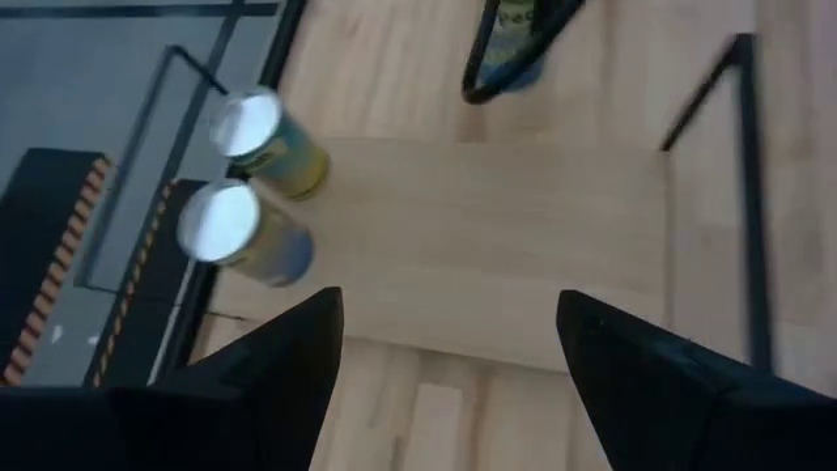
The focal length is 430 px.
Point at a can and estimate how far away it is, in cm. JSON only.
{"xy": [239, 234], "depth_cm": 31.6}
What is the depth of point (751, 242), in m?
0.199
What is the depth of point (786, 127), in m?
0.392
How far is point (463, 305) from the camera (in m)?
0.362
